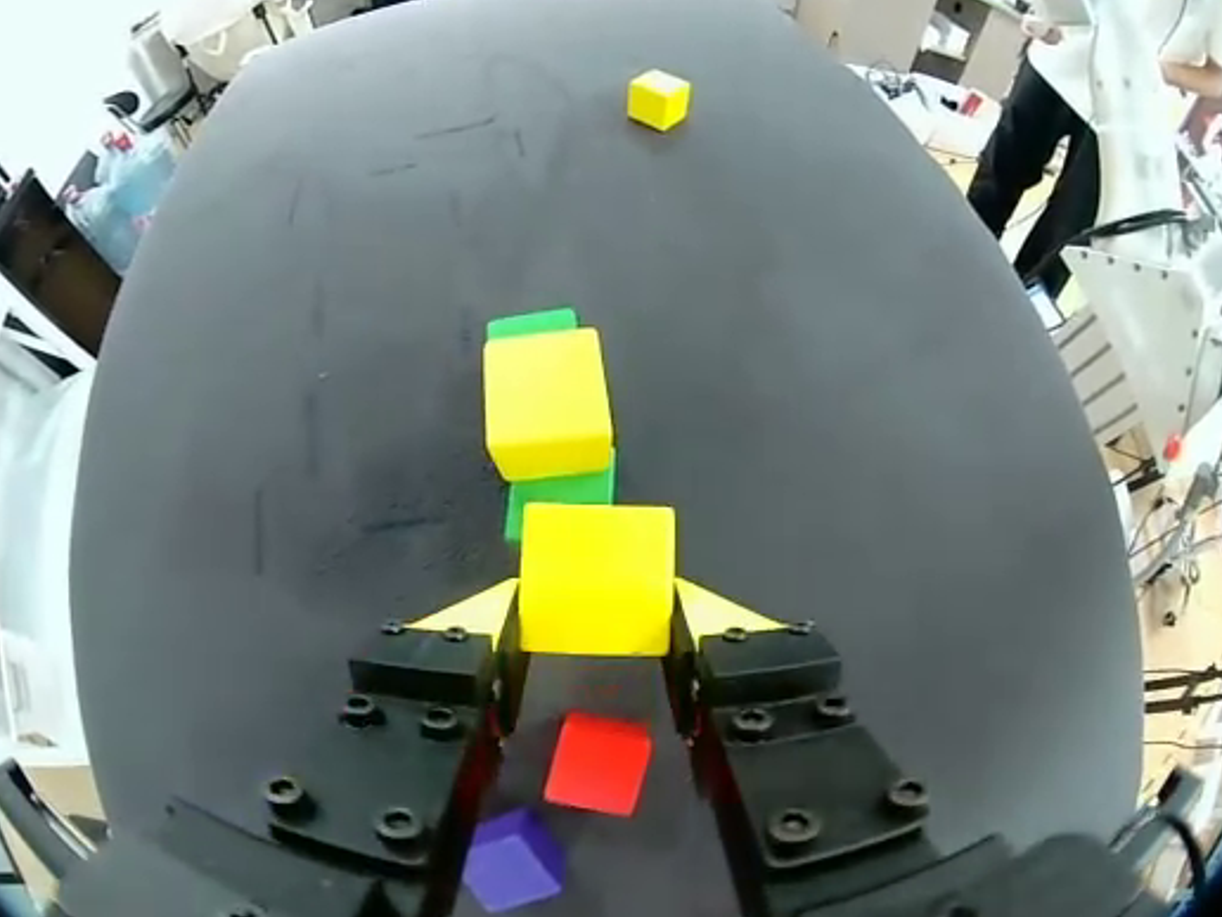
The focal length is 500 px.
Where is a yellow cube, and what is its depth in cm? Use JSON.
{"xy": [600, 562], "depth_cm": 10.1}
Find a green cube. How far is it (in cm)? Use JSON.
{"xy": [588, 486], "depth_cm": 14.1}
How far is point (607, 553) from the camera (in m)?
0.10
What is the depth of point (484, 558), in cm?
19.1
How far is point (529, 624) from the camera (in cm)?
9.7
